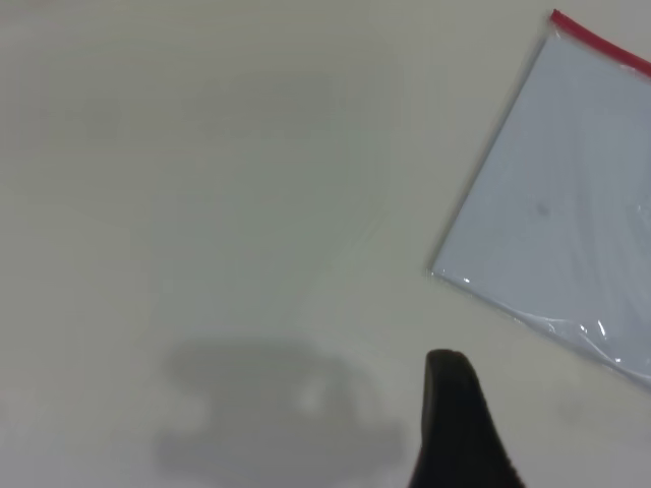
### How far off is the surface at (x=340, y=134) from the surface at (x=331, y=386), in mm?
187

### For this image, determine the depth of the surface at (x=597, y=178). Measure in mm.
478

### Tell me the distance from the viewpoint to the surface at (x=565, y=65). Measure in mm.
497

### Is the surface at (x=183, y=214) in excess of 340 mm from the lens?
Yep.

